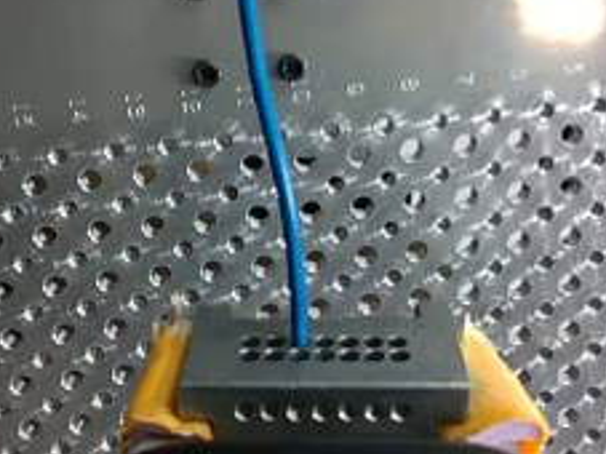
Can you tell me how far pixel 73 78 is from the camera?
0.943 ft

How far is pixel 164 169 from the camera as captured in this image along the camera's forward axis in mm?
298

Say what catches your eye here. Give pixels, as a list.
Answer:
- grey connector [327, 369]

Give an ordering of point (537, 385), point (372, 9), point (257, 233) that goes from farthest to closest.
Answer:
point (537, 385) → point (257, 233) → point (372, 9)

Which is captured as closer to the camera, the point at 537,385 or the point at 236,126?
the point at 236,126

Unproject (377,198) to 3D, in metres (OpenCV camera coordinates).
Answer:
(0.028, -0.011, 0.305)

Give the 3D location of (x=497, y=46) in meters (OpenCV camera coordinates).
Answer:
(0.070, -0.065, 0.291)

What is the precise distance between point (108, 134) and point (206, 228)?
1.98 inches

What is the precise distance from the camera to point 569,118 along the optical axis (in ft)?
0.984

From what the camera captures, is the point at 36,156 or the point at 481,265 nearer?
the point at 36,156

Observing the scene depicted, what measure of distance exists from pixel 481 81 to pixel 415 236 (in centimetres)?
6.3

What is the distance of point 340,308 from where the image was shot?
0.318m

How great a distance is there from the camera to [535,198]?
0.308 meters

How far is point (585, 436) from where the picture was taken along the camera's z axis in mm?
342

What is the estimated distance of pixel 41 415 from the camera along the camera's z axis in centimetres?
32.4

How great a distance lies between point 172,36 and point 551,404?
0.212 m

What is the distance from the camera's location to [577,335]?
326mm

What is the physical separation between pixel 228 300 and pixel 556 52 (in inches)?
6.07
